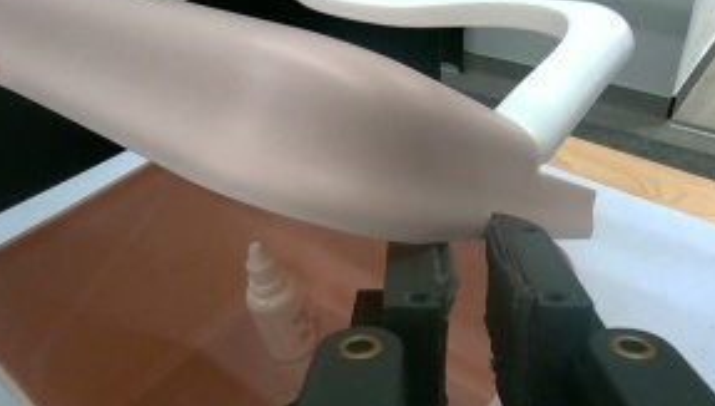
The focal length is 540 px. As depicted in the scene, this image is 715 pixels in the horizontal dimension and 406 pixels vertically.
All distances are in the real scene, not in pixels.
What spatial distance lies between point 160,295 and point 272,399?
3.44 inches

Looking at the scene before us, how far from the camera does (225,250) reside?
344 mm

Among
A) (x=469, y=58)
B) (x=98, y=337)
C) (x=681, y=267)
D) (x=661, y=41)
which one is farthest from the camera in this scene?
(x=469, y=58)

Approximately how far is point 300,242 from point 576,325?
0.974 feet

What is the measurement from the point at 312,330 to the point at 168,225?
0.104 meters

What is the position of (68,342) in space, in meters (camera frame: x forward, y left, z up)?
(0.283, 0.143, -0.070)

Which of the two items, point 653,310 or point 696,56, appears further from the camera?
point 696,56

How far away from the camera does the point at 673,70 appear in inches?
60.14

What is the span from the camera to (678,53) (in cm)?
149.3

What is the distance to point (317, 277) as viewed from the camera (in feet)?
1.185

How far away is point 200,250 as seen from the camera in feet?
1.085

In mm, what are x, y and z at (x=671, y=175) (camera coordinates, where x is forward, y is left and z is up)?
(445, -273, 24)

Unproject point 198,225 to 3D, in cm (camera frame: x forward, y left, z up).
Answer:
(32.4, 9.1, -1.3)

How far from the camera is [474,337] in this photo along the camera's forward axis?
29.3 centimetres

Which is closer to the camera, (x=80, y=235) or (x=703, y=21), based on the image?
(x=80, y=235)

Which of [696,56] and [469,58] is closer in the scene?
[696,56]

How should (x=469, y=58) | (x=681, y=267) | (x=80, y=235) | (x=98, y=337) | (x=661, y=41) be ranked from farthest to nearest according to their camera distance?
1. (x=469, y=58)
2. (x=661, y=41)
3. (x=681, y=267)
4. (x=98, y=337)
5. (x=80, y=235)

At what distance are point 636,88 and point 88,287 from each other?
68.01 inches

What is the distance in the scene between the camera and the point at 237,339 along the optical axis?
1.150 ft

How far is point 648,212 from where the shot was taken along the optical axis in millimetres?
387

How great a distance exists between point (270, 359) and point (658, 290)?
25.1 cm

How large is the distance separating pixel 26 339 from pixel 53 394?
37mm

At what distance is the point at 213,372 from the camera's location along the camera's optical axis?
1.092ft
